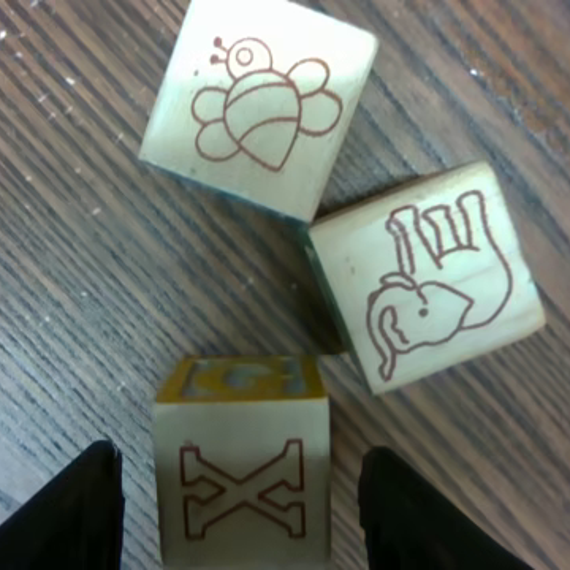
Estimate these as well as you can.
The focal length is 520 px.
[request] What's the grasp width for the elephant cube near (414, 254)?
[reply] 3.0 cm
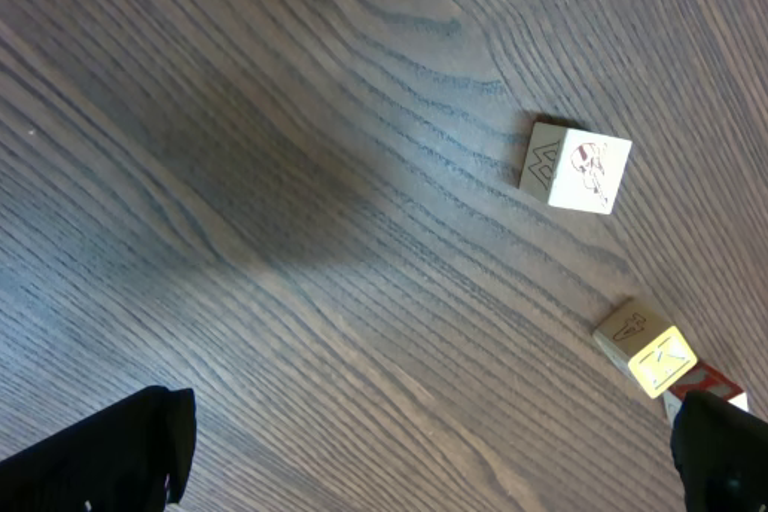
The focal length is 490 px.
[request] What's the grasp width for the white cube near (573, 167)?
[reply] 3.8 cm
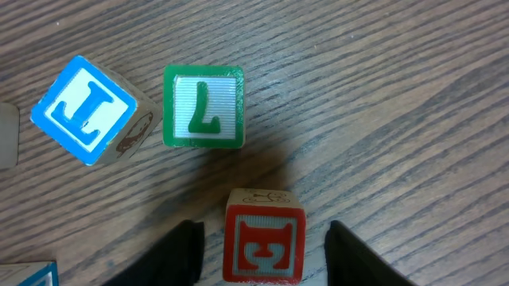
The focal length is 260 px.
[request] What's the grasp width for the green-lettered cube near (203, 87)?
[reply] 2.9 cm
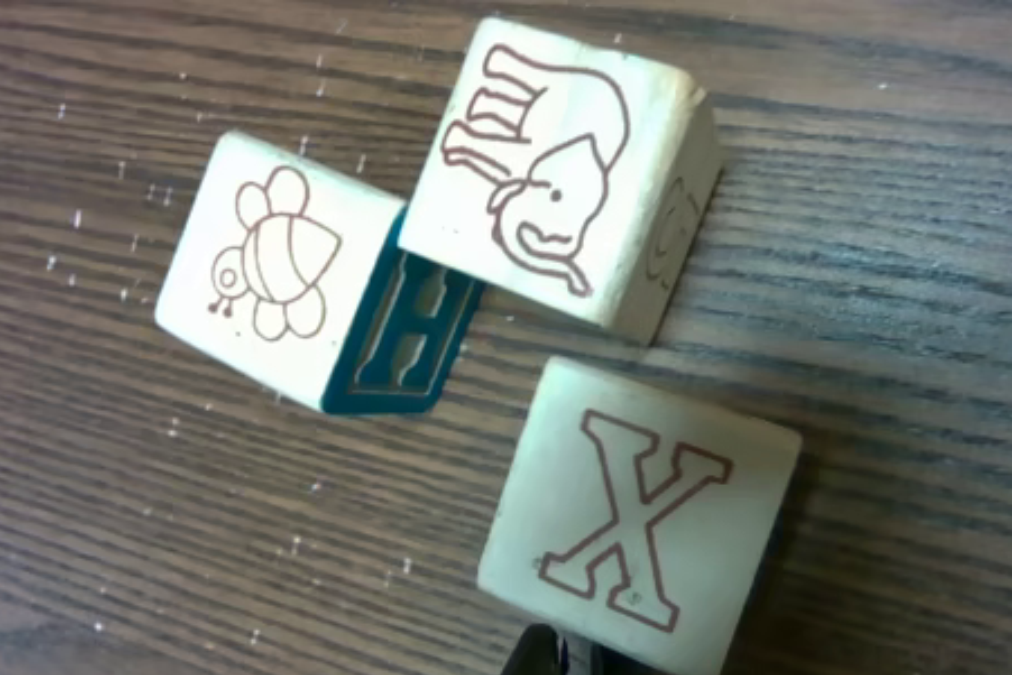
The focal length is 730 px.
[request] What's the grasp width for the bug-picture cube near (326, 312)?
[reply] 2.9 cm
